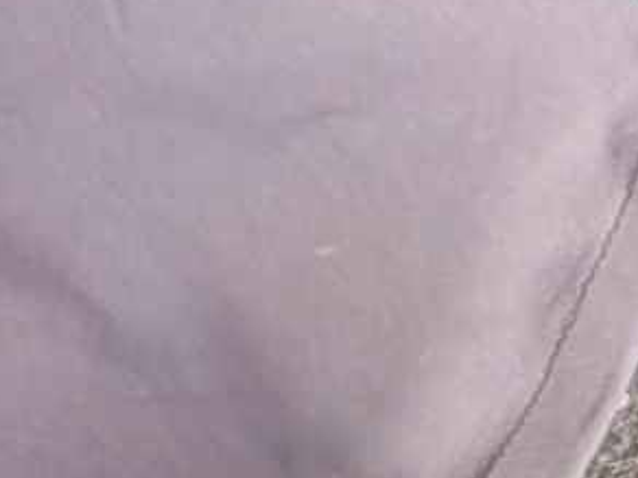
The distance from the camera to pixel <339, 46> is 109 millimeters.
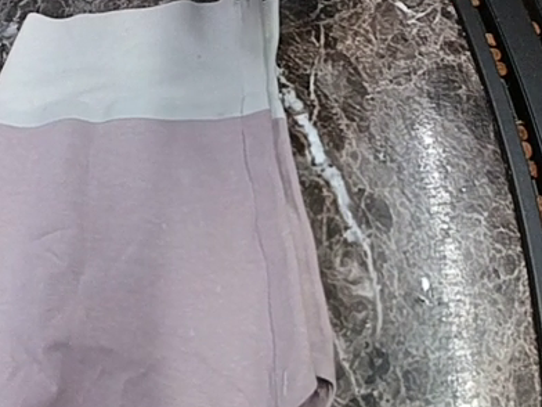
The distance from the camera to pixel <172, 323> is 169 millimeters.
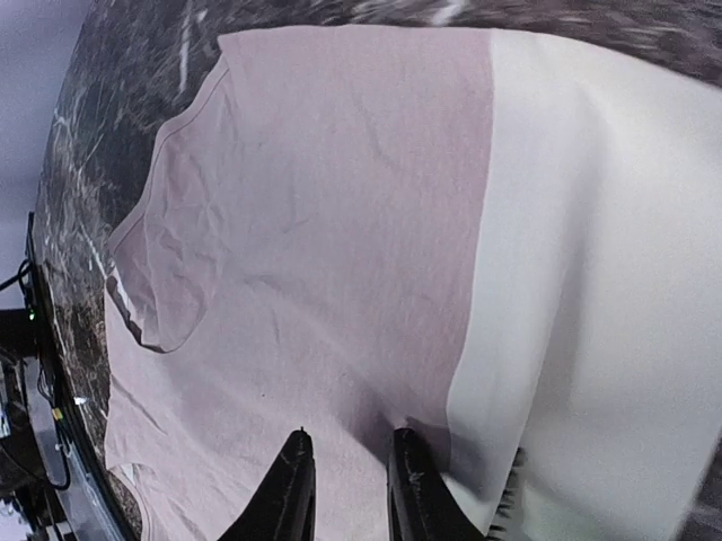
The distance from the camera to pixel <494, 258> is 80 millimeters.
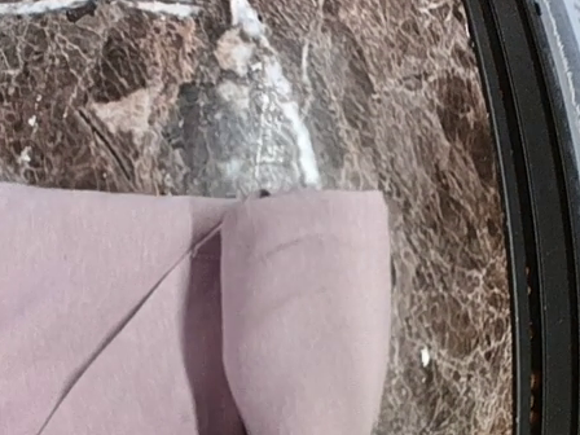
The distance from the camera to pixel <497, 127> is 155 millimeters.
